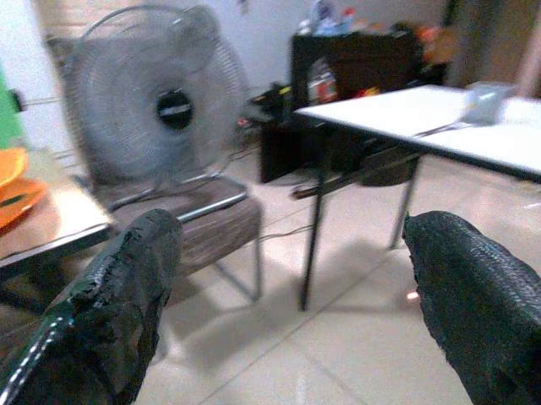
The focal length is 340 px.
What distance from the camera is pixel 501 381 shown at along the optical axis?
0.064m

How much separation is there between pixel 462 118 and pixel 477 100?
4.7cm

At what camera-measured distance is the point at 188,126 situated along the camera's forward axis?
0.894 meters

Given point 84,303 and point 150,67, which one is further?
point 150,67

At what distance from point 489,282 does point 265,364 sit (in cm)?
98.5

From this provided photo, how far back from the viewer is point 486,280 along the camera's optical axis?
67 mm

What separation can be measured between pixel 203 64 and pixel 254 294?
75.2cm

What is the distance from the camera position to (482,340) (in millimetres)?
66

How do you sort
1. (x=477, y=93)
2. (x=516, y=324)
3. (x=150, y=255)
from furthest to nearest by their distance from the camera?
(x=477, y=93) → (x=150, y=255) → (x=516, y=324)

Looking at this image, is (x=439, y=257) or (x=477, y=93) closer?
(x=439, y=257)

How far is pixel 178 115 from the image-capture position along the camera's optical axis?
0.873m

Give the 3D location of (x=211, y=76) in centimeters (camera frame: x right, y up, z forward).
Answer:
(-15.5, 32.5, 90.7)

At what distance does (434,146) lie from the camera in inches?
25.78

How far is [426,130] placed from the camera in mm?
739

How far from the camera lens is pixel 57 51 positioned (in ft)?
2.825

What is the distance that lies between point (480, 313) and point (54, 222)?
1.678 feet

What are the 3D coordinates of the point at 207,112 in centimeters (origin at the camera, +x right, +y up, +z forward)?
(-16.7, 23.0, 91.3)

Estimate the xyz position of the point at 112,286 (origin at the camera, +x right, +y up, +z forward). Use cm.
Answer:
(-3.1, -1.7, 6.6)

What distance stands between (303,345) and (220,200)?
1.601ft

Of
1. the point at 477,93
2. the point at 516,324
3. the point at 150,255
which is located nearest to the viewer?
the point at 516,324

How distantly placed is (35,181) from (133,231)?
552mm

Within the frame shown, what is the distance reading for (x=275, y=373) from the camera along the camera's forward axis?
0.921 metres
